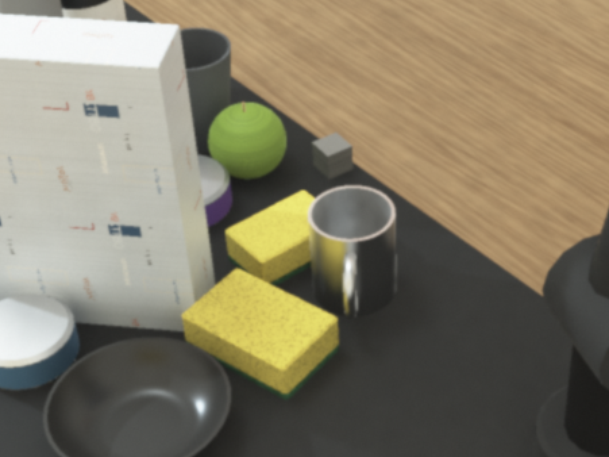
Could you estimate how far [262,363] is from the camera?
1033 mm

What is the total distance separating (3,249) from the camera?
42.70 inches

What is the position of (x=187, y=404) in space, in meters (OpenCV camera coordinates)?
(-0.094, 0.141, 1.040)

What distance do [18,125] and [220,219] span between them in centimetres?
27.0

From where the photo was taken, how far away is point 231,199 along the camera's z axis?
4.039 feet

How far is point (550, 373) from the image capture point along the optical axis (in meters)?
1.046

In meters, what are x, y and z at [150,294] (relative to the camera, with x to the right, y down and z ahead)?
(-0.128, 0.055, 1.088)

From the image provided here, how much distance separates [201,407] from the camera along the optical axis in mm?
1031

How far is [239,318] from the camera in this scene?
1.065m

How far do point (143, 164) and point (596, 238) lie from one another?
35.0cm

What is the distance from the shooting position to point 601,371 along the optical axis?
841mm

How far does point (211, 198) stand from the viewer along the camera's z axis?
1.195 meters

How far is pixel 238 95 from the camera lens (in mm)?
1382

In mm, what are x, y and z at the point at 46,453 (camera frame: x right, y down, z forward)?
(-200, 175, 1017)
